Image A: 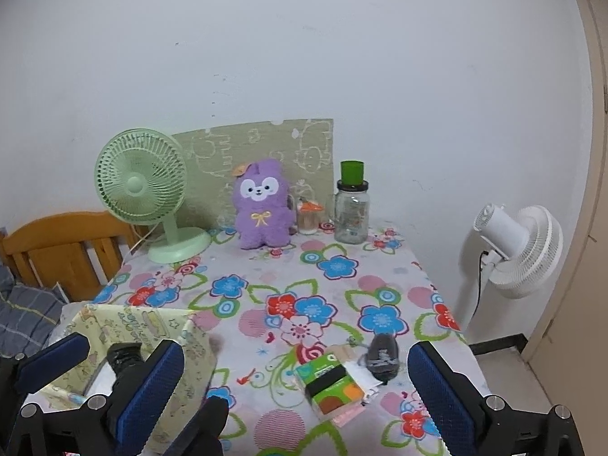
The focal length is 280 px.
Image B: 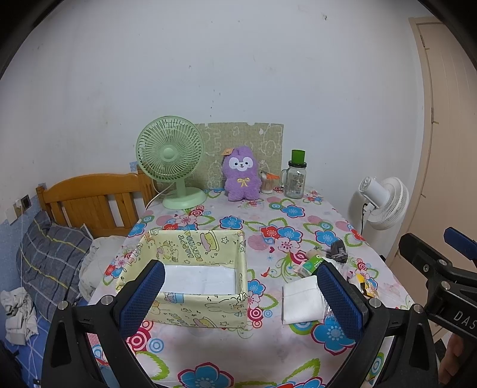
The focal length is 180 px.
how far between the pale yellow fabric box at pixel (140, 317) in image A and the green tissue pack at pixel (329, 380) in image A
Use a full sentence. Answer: Measured point to point, the pale yellow fabric box at pixel (140, 317) in image A and the green tissue pack at pixel (329, 380) in image A are 0.254 metres apart.
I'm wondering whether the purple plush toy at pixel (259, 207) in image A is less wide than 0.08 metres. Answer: No
